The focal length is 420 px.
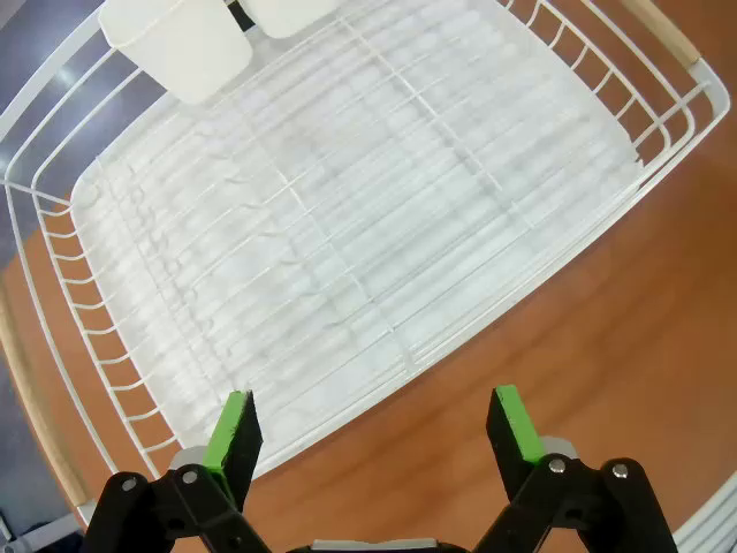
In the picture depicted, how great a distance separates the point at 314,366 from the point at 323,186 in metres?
0.13

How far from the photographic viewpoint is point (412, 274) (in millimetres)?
290

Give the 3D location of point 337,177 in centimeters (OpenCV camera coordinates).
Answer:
(-2.2, -7.9, 30.6)

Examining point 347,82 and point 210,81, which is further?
point 347,82

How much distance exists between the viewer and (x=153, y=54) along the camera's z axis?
221 mm

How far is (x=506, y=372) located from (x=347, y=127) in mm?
218

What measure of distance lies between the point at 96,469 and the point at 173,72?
0.35 meters

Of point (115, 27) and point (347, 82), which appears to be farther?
point (347, 82)

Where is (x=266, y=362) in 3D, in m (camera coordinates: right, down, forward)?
(-0.074, 0.058, 0.297)

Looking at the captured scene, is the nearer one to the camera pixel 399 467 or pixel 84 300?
pixel 399 467

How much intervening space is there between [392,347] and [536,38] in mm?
289

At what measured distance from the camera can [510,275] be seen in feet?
0.93

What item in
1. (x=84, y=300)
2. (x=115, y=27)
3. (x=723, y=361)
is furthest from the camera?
(x=84, y=300)

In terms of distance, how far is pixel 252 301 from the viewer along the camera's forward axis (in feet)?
1.00

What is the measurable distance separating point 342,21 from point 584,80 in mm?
218

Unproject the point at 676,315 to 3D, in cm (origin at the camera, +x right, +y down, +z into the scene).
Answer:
(24.3, 2.5, 26.4)

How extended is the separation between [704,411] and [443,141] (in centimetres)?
30.9

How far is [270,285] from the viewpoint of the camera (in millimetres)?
304

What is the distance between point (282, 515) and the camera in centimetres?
28.2

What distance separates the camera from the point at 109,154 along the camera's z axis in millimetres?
336

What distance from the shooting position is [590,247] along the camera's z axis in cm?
27.5

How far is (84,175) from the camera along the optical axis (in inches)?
13.21

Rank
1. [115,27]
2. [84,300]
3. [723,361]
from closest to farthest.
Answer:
[115,27] < [723,361] < [84,300]
